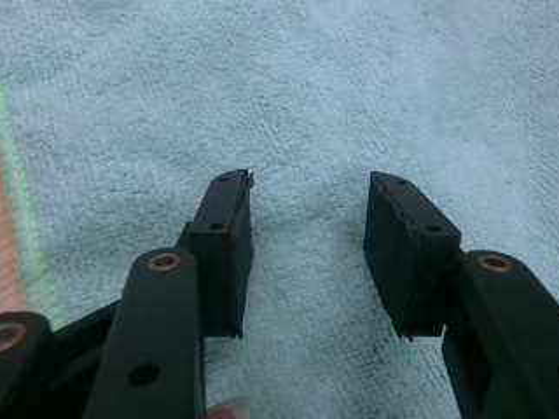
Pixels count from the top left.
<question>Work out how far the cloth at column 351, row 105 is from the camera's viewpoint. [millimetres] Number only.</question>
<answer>126</answer>
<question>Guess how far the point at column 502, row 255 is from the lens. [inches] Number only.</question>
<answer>2.9</answer>
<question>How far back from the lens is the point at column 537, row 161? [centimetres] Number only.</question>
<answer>13.5</answer>
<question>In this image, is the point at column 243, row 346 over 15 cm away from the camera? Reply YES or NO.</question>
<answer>NO</answer>
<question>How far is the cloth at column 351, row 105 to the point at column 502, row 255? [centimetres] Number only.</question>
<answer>7.1</answer>
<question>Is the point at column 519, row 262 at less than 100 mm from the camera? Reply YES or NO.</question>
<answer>YES</answer>
